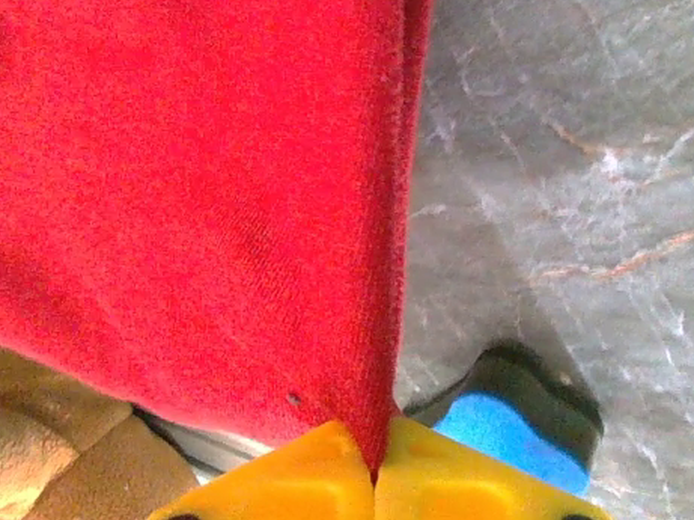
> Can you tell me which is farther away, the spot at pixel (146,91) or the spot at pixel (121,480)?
the spot at pixel (121,480)
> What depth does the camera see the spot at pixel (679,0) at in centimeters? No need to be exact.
9 centimetres
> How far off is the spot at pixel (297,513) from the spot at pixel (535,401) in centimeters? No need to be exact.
9 centimetres
